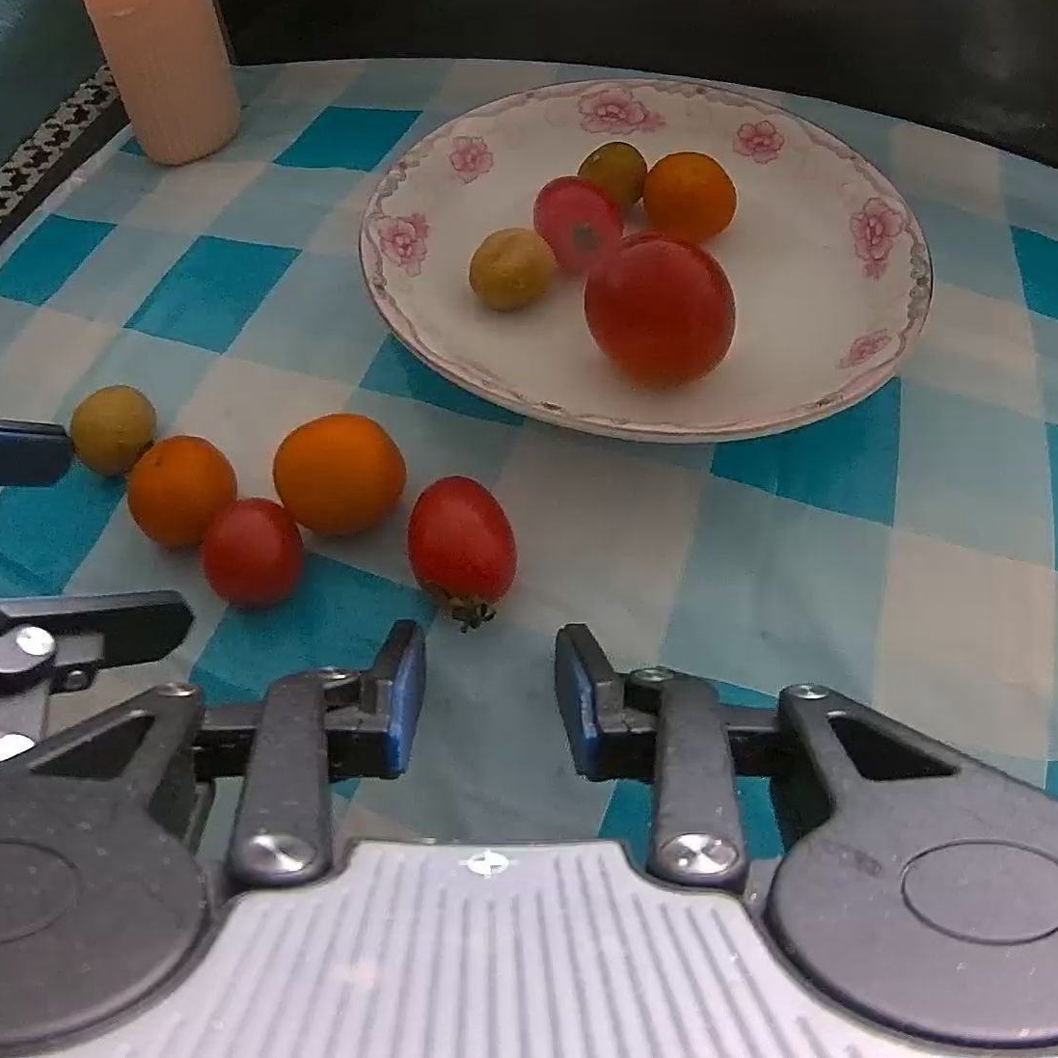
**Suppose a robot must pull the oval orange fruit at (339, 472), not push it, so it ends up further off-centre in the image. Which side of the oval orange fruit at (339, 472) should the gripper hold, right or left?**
left

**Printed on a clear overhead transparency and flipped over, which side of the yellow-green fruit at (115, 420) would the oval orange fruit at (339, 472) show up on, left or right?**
left

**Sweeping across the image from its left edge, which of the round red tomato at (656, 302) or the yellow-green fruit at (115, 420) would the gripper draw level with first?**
the yellow-green fruit

